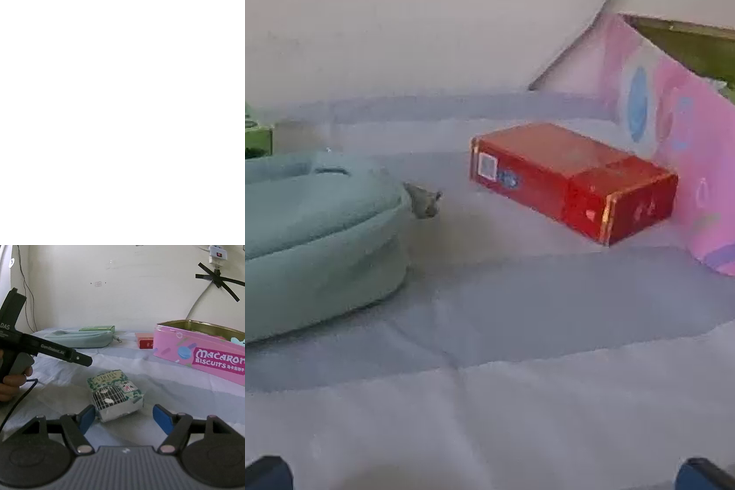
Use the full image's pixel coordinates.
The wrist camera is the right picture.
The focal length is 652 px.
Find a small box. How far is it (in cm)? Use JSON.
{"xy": [572, 182], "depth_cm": 27.6}
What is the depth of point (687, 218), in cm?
28.3
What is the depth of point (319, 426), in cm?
17.7
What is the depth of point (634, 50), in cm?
38.6
